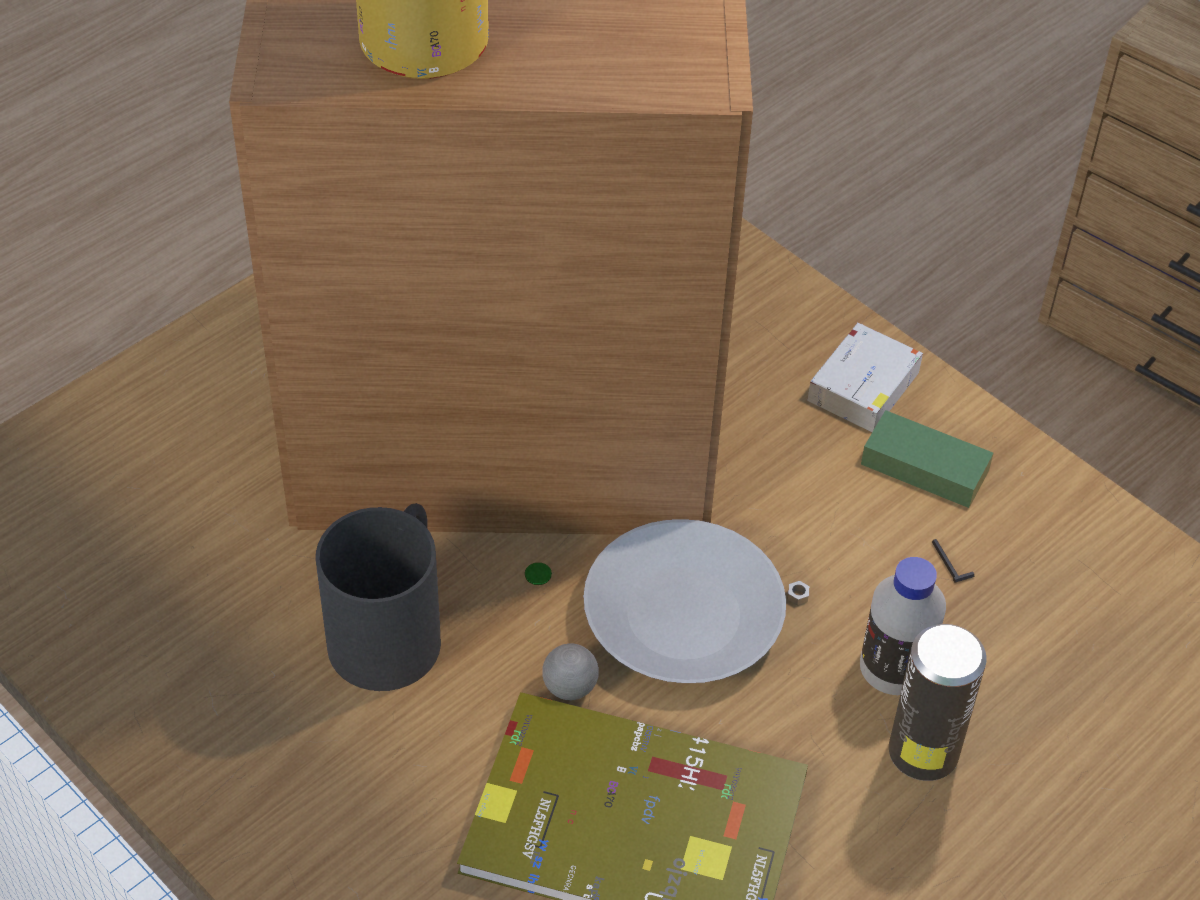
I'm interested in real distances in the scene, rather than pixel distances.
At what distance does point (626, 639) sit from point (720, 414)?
19.0 centimetres

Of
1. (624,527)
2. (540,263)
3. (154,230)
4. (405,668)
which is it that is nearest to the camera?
(540,263)

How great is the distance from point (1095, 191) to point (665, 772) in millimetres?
1633

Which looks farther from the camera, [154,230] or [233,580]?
[154,230]

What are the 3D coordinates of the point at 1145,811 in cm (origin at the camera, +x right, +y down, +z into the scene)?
(40.3, 26.7, 156.6)

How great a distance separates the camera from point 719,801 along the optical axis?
154.5 cm

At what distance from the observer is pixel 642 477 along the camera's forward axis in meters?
1.67

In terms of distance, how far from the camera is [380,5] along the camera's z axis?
53.32 inches

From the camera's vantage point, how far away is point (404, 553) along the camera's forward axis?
162.1cm

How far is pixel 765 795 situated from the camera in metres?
1.55

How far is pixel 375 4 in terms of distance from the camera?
4.452 ft

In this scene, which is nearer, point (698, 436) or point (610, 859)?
point (610, 859)

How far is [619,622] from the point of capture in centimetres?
165.6

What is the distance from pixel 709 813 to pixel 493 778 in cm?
16.0

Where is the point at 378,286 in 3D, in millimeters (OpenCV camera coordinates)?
(-157, -116, 1504)

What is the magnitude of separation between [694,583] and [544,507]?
0.440ft

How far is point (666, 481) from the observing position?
1670mm
